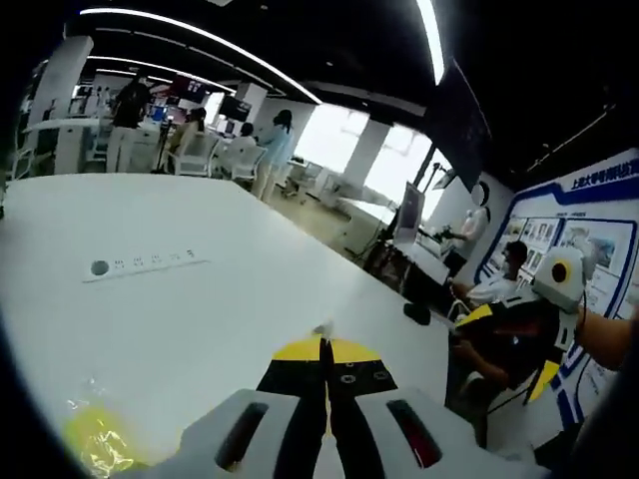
shallower of the point at (380,123) and the point at (303,268): The point at (303,268)
the point at (380,123) distance from the point at (303,268): 521.0cm
nearest pick (the point at (318,313), the point at (217,187)): The point at (318,313)
the point at (222,276) depth estimate: 38.3cm
range the point at (452,301) to the point at (318,313): 148.1cm
estimated 3D distance, the point at (222,276) to the point at (245,150): 270.9cm
